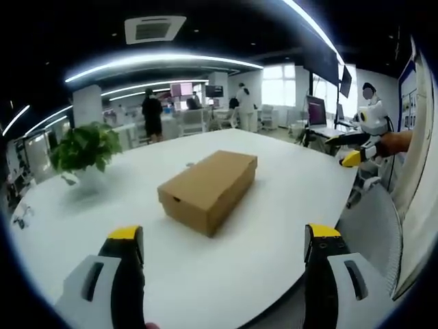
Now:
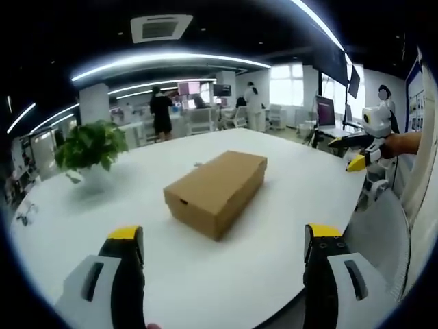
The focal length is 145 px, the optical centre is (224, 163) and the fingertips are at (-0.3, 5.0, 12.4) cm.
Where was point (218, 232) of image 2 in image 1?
[211, 227]
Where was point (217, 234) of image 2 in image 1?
[210, 230]
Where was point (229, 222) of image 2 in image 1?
[221, 219]
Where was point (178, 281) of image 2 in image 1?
[174, 277]
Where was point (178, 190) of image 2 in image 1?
[171, 189]
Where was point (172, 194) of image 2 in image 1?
[166, 192]
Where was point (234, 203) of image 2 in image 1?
[224, 201]
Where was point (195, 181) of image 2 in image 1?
[187, 180]
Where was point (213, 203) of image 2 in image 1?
[204, 200]
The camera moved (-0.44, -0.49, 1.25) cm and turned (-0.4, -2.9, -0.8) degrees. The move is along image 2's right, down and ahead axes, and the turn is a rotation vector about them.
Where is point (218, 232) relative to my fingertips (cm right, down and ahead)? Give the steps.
In image 1: (211, 227)
Lens distortion: small
With the camera's turn undone = (211, 227) rotated by (0.4, 2.9, 0.8) degrees = (218, 225)
Parallax in y = 225 - 232 = -7 px, too small to triangulate
Estimated depth: about 27.4 cm
Right of the camera: about -1.2 cm
Down from the camera: about 14.0 cm
From the fingertips = (right, down, depth) - fingertips = (-1.2, 14.0, 27.4) - (-0.3, 5.0, 12.4) = (-0.9, 9.0, 15.0) cm
Between the fingers? no
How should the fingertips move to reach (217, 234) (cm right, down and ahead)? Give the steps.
In image 1: (210, 230)
Lens distortion: small
With the camera's turn undone = (210, 230) rotated by (0.4, 2.9, 0.8) degrees = (216, 228)
Parallax in y = 228 - 234 = -6 px, too small to triangulate
Estimated depth: about 27.5 cm
Right of the camera: about -1.5 cm
Down from the camera: about 14.8 cm
From the fingertips = (right, down, depth) - fingertips = (-1.5, 14.8, 27.5) - (-0.3, 5.0, 12.4) = (-1.2, 9.8, 15.1) cm
Between the fingers? no
